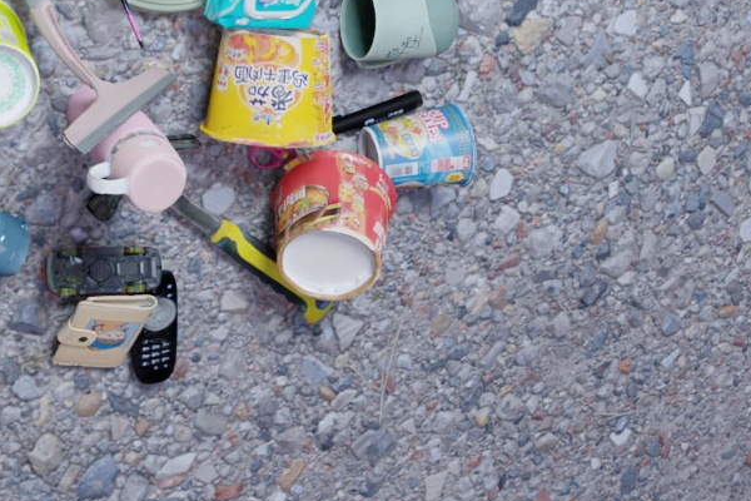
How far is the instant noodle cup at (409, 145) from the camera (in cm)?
128.4
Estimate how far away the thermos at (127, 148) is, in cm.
106.9
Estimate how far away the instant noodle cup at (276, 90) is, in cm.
116.0
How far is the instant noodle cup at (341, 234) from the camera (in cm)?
122.1
